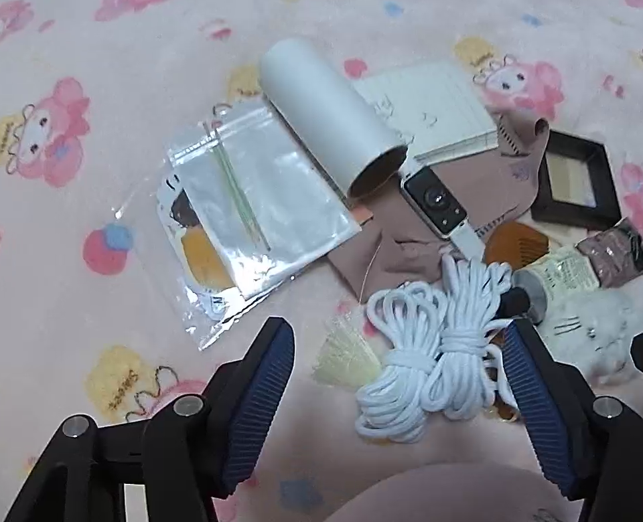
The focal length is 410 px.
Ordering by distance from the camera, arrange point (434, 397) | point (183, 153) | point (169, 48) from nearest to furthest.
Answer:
1. point (434, 397)
2. point (183, 153)
3. point (169, 48)

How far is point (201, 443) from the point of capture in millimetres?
77

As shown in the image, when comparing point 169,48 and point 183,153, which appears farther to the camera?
point 169,48

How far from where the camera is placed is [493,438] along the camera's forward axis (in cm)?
19.5

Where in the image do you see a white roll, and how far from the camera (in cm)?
(331, 116), 20.7 cm

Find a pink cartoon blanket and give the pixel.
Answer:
(63, 5)

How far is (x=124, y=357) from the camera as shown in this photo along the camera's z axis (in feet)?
0.657

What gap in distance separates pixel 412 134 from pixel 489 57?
123 mm

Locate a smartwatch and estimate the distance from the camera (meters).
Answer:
(435,203), 0.236 meters

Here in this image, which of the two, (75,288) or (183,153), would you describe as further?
(183,153)

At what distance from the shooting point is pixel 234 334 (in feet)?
0.681

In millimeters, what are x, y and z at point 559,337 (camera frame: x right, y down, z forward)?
(118, 42, 181)

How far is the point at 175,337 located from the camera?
0.205 metres

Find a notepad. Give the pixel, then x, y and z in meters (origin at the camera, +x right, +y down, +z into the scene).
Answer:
(432,106), at (0.073, -0.105, 0.257)

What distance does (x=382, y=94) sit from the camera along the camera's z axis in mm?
259

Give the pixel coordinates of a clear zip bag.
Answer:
(251, 206)

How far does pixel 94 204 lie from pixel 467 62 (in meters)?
0.290

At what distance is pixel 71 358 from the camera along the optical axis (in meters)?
0.197

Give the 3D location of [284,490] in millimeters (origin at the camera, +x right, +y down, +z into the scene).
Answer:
(-23, 115, 184)

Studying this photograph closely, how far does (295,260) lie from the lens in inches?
8.40

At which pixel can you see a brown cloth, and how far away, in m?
[398,253], 0.217 m

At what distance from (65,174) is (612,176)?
0.391m

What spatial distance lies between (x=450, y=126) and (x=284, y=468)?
228 millimetres
